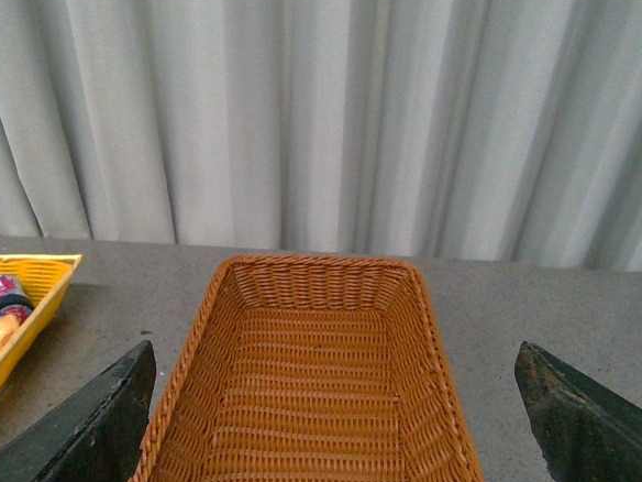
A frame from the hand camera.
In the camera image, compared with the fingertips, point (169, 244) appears higher.
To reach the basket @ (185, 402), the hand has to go left.
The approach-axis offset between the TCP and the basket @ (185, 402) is 180 mm.
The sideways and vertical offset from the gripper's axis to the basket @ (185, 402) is 98 mm to the left and 223 mm down.
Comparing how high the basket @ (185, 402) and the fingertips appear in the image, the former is lower.
